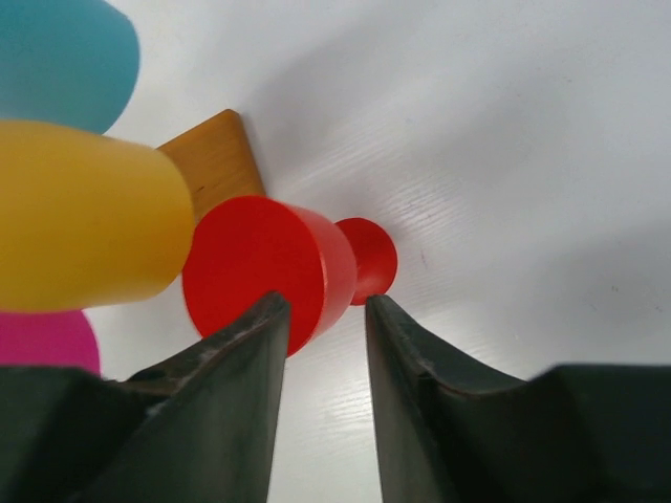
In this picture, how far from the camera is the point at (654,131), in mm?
I'd say 284 mm.

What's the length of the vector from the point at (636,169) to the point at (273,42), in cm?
They're about 31.5 cm apart.

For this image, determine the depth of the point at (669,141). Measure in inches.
It's about 11.1 in away.

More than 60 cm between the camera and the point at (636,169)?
Nope.

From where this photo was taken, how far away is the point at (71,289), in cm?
Close to 15.6 cm.

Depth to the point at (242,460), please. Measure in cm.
Depth: 7.9 cm.

